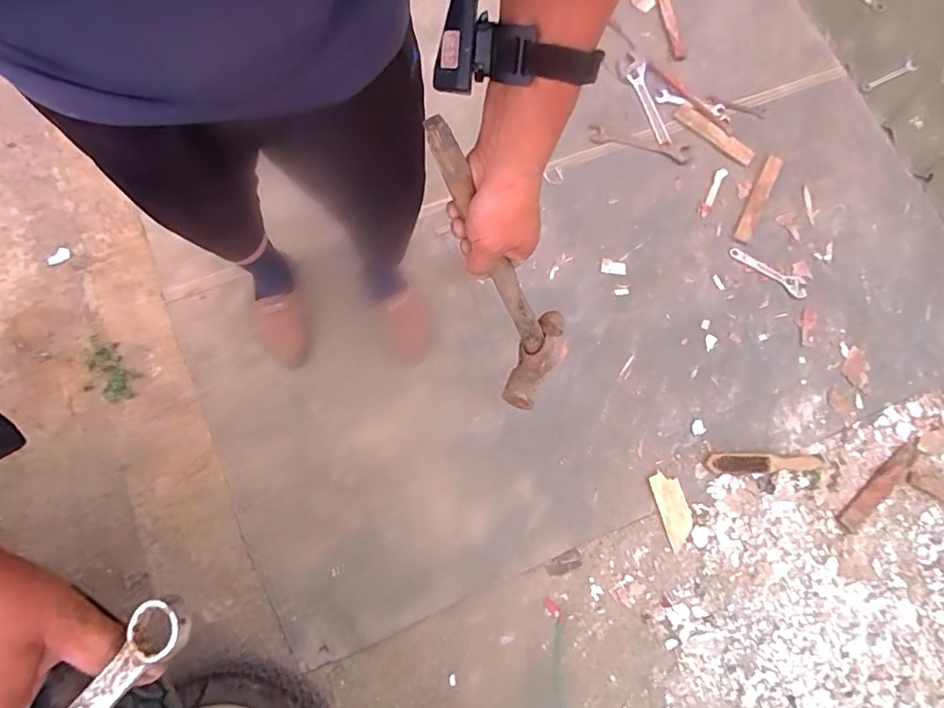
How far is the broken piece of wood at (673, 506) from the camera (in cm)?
105.7
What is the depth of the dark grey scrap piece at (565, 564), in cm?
103.5
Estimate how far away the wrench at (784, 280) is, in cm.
120.3
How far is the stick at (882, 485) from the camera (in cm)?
110.8
